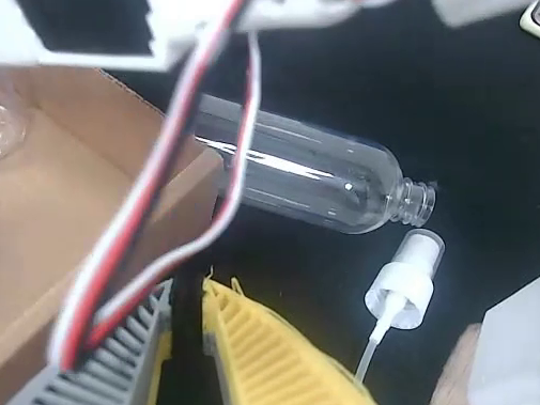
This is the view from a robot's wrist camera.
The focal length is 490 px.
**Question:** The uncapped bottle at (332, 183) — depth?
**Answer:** ~224 mm

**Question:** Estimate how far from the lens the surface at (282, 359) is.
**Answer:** ~100 mm

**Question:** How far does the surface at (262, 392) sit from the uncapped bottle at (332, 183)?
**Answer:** ~143 mm

